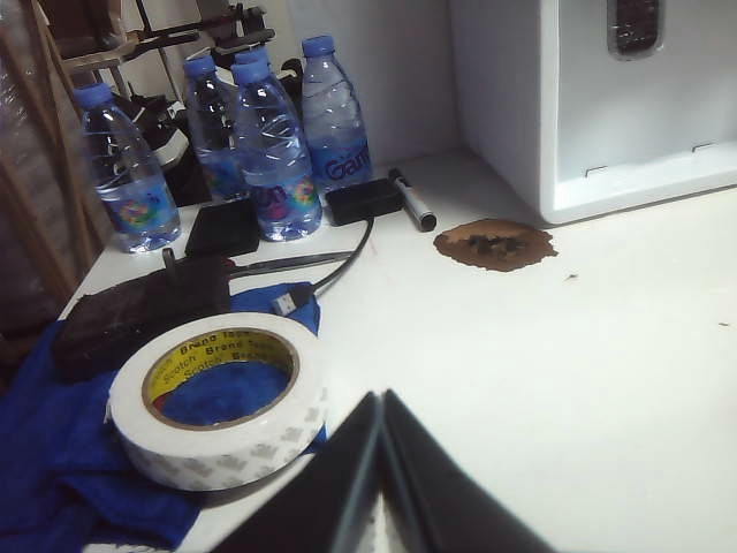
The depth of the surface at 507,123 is 48.6 cm.
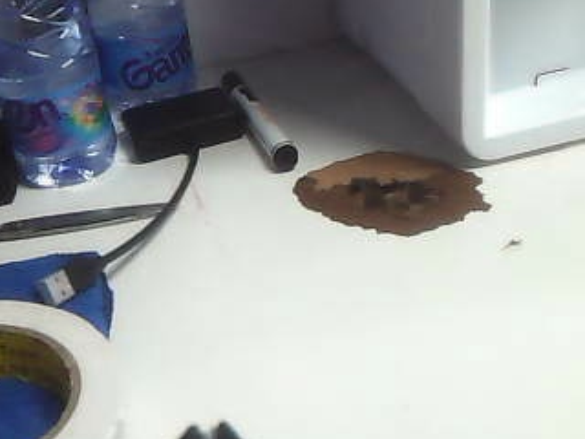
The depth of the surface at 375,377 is 33.6 cm.
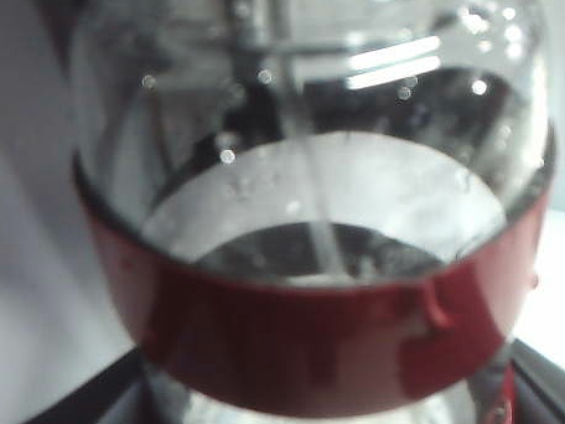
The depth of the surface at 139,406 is 10.8 cm.
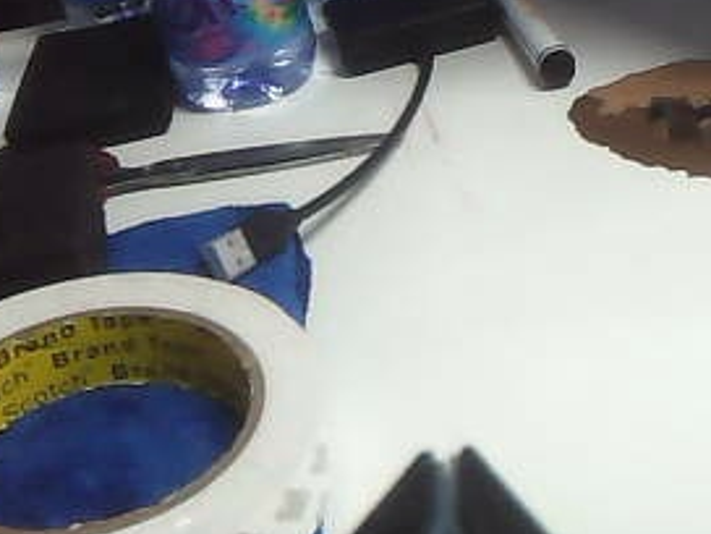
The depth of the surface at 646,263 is 37.7 cm.
